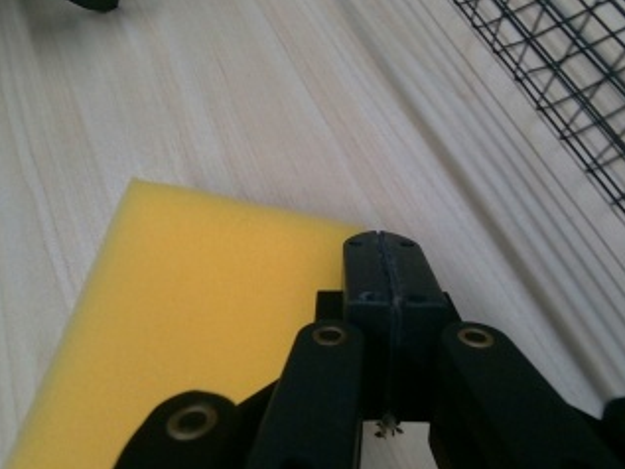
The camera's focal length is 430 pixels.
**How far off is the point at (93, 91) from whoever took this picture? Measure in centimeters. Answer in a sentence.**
It's about 17.6 cm away.

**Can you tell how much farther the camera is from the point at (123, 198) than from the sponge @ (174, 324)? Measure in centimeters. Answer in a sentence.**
The gap is 2.6 cm.

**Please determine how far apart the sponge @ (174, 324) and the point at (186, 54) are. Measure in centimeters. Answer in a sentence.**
The distance is about 10.8 cm.

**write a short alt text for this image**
A black robot gripper with closed jaws over a yellow foam block on a pale wood-grain surface, with black wire mesh in the corner.

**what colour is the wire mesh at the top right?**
The wire mesh is black.

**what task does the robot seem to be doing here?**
Possibly reaching for a soft block

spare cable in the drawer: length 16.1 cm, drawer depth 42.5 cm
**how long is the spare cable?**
The spare cable is 16.1 cm long.

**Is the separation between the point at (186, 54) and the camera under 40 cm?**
Yep.

